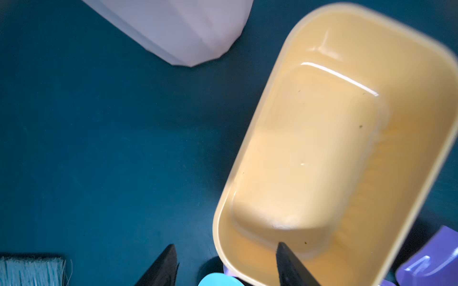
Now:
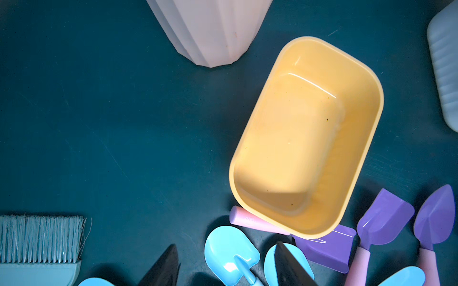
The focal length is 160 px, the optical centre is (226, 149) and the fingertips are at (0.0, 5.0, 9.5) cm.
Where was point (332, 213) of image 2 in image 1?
[365, 272]
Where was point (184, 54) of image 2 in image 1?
[153, 53]
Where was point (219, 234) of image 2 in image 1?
[211, 283]
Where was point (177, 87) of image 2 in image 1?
[151, 99]
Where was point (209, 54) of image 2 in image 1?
[181, 53]
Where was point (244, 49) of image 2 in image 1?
[235, 35]
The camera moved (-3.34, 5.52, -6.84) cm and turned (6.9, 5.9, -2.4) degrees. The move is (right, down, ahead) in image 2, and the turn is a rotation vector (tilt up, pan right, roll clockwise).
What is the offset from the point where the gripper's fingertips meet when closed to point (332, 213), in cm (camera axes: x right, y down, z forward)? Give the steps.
Same point in image 1: (365, 272)
Lens distortion: small
Without the rotation = (365, 272) rotated by (-6.9, -5.9, 2.4) degrees = (345, 299)
Shift in y = 299 - 213 = 86 px
Pixels from centre = 299 - 149 = 150 px
Depth = (focal length * move down - pixels from centre * move ahead) / shift = (160 * 5.52 - 150 * (-6.84)) / 86 = (883.2 - (-1026)) / 86 = 1909.2 / 86 = 22.2 cm
Right of the camera ≈ 14.7 cm
Down from the camera ≈ 8.2 cm
From the fingertips = (right, down, depth) - fingertips = (14.7, 8.2, 22.2) - (0.0, 5.0, 9.5) = (14.7, 3.2, 12.7) cm
Would closing now pinch that exact spot? no
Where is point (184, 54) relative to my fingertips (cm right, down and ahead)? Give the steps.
Same point in image 1: (153, 53)
Lens distortion: small
Without the rotation = (153, 53) rotated by (-6.9, -5.9, 2.4) degrees = (141, 70)
Shift in x = 141 - 184 = -43 px
Pixels from centre = 141 - 226 = -85 px
Depth = (focal length * move right - pixels from centre * move ahead) / shift = (160 * (-3.34) - (-85) * (-6.84)) / (-43) = (-534.4 - 581.4) / (-43) = -1115.8 / (-43) = 25.9 cm
Right of the camera ≈ -7.0 cm
Down from the camera ≈ -14.5 cm
From the fingertips = (right, down, depth) - fingertips = (-7.0, -14.5, 25.9) - (0.0, 5.0, 9.5) = (-7.0, -19.5, 16.4) cm
Would closing now pinch that exact spot? no
